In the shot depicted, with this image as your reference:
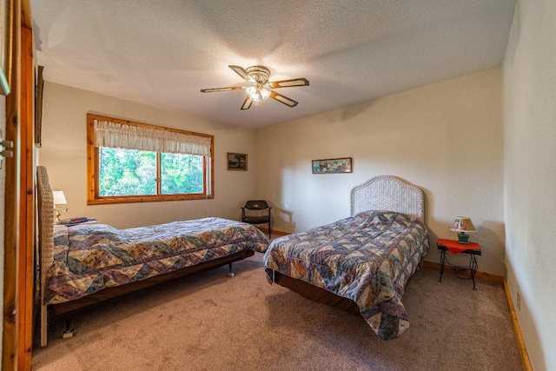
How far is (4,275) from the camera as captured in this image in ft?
2.60

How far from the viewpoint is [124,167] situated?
3.78 metres

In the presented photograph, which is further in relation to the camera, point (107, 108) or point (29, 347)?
point (107, 108)

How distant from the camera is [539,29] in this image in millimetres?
1275

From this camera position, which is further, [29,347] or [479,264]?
[479,264]

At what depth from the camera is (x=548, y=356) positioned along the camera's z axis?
114 centimetres

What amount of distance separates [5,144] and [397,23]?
8.53 ft

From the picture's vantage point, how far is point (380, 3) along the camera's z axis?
175cm

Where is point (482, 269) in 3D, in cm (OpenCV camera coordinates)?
(259, 107, 290)

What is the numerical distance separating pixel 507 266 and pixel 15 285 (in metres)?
3.95

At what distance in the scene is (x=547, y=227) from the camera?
45.6 inches

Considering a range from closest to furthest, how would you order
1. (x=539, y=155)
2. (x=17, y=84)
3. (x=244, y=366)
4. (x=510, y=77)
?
(x=17, y=84) → (x=539, y=155) → (x=244, y=366) → (x=510, y=77)

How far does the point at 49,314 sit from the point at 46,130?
2.44m

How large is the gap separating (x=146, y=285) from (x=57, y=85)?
3018mm

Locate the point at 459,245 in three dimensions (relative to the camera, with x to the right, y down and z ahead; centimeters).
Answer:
(218, 72, 275)

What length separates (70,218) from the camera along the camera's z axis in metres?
3.02

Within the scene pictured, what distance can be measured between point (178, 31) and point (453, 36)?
2558mm

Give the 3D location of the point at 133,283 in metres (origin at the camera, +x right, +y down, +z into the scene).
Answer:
(-1.37, 0.93, 2.17)

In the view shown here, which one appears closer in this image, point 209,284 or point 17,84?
point 17,84

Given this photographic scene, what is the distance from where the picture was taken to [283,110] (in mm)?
4324

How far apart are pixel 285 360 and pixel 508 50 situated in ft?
11.5

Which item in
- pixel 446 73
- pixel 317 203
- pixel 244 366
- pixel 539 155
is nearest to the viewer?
pixel 539 155

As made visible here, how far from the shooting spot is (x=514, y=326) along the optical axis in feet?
6.22
